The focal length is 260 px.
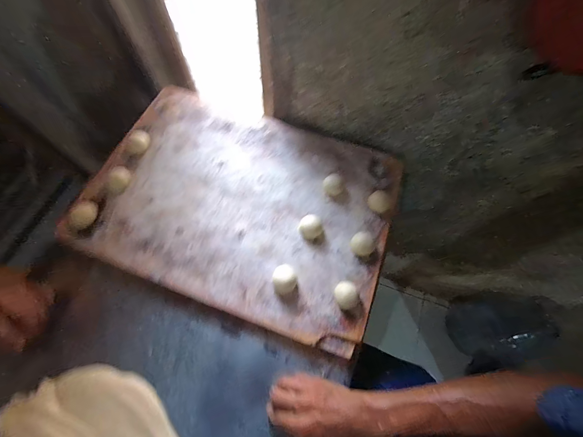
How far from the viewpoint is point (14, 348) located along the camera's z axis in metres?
0.393

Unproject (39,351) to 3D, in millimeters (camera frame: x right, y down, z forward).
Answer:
(-414, 219, 419)

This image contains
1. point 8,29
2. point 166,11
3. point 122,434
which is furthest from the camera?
point 166,11

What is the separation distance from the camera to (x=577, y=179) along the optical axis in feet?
1.445

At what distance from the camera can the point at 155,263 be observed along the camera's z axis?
0.477 meters

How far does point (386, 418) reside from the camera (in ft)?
1.109

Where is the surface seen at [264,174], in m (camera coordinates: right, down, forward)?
(-0.059, -0.095, 0.559)

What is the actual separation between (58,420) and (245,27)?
89.8 cm

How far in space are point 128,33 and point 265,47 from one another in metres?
0.349

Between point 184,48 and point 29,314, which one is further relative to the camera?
point 184,48

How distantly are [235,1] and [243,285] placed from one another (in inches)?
27.25

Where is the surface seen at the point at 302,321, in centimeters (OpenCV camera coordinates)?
(1.9, 17.9, 45.0)

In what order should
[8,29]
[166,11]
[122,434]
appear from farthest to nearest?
[166,11] → [8,29] → [122,434]

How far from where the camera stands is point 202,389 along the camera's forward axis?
1.411 ft

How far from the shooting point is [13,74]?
18.99 inches

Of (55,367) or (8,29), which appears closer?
(55,367)

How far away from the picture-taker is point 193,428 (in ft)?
1.338

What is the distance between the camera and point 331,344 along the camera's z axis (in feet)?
1.449

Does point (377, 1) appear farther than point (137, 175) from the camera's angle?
No

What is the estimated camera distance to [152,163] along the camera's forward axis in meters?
0.561

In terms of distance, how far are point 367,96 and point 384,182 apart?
179 millimetres

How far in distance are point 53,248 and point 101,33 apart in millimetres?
549

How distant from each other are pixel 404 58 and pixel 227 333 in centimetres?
57.1
